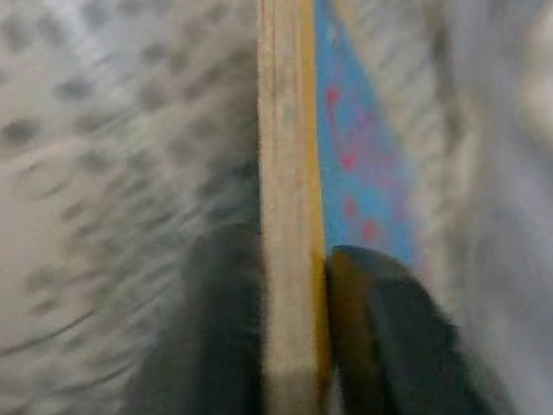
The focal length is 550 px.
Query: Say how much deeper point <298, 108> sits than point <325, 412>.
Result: 3.2 cm.
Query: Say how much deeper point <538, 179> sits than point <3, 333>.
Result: 19.0 cm.
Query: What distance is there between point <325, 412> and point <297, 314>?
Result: 1.4 cm.
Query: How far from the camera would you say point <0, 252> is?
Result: 9.2 cm.
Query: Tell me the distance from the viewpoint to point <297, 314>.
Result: 7.6 cm.
